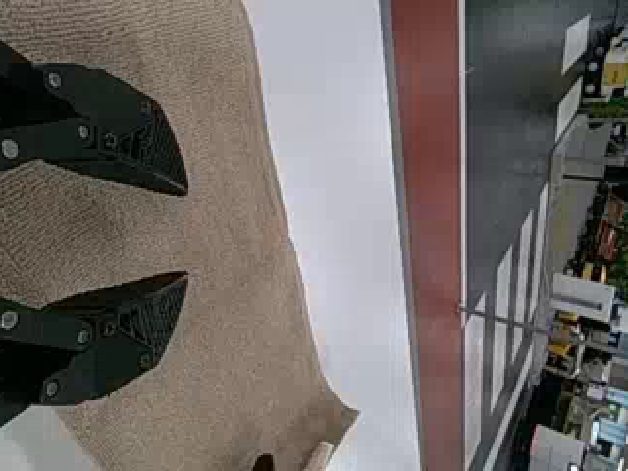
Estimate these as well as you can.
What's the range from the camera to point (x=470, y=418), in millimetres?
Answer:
4355mm
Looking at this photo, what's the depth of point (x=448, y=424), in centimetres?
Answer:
376.3cm
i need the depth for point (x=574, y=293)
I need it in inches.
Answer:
254.8in
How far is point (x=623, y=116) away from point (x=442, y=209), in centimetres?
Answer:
638.1cm
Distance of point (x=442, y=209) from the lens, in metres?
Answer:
2.792m
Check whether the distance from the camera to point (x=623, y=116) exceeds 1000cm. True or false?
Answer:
False
